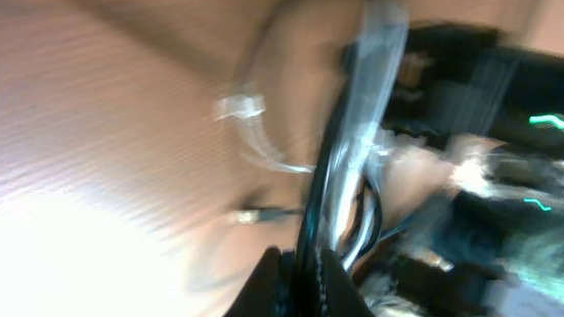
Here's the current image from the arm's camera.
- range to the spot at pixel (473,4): 24.4in
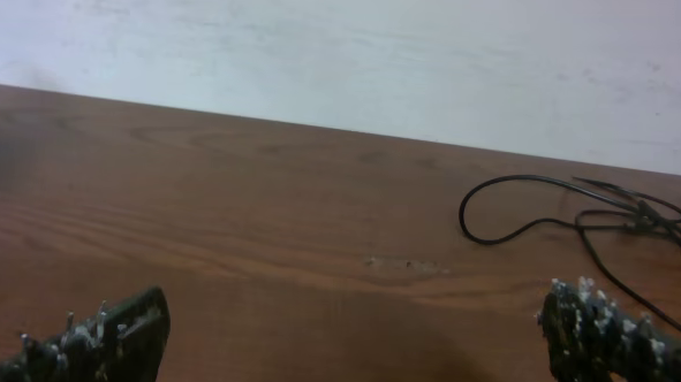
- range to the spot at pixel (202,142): 20.8in
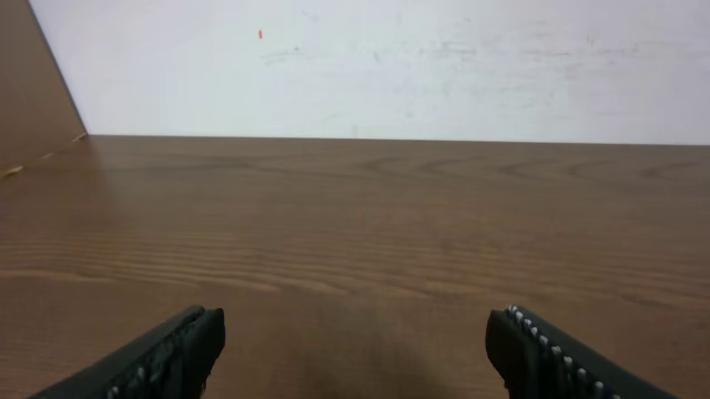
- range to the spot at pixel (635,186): 18.6in
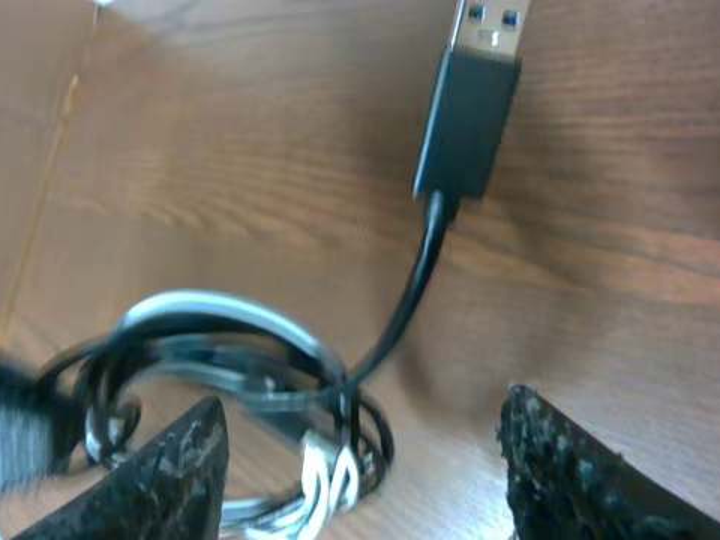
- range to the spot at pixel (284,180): 15.6in
